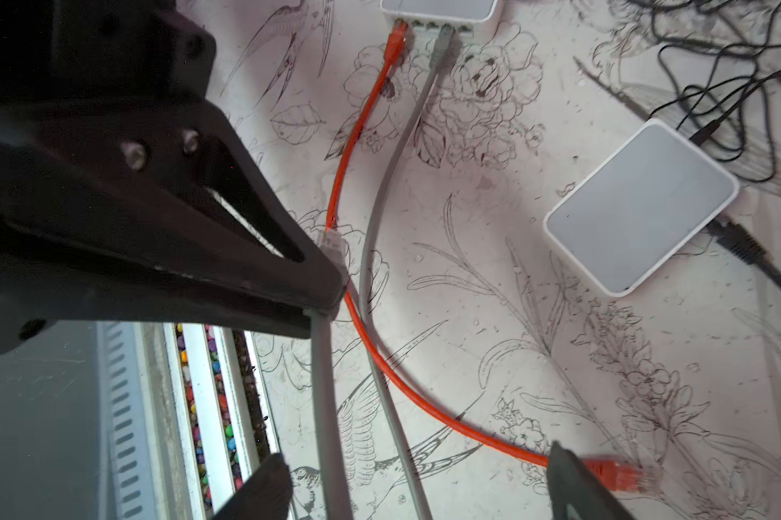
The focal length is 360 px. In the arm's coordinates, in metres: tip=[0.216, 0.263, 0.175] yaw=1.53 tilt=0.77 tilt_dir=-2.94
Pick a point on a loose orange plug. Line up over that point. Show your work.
Loose orange plug: pixel (624, 475)
Where the gripper would land: (468, 413)
Offset right in the image ~ 0.090 m
Offset up in the image ~ -0.030 m
Image right, in the arm's axes = (cos(yaw), sin(yaw)) = (cos(1.53), sin(1.53)) = (0.041, 0.999)
Image up, in the arm's axes = (-sin(yaw), cos(yaw)) = (-0.999, 0.041)
Move = offset right * image right + offset up * image up = 0.090 * (0.041, 0.999) + (-0.030) * (-0.999, 0.041) = (0.034, 0.089) m
New position = tip + move = (0.216, 0.263) + (0.034, 0.089) = (0.250, 0.352) m
Length of the move = sqrt(0.034**2 + 0.089**2) = 0.095 m
Already lined up (within 0.02 m)? 0.095 >= 0.02, so no
